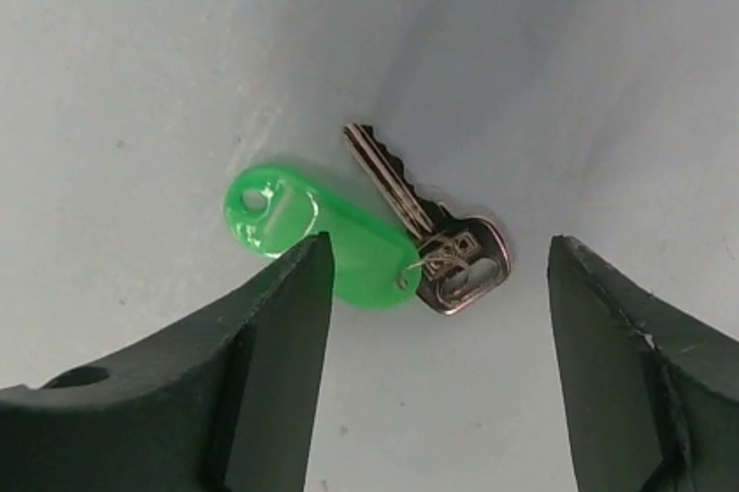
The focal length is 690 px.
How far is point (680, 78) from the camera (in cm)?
15.2
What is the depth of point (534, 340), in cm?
17.6
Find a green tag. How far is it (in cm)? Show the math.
Pixel: (274, 208)
Opposite edges: (230, 186), (415, 289)
Size in the image = √((415 − 230)² + (289 − 186)²) = 212 px
Actual size ≈ 5.0 cm
Distance from the camera = focal length × actual size ÷ size in the image = 690 × 5.0 ÷ 212 = 16.3 cm
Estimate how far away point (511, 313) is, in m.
0.172
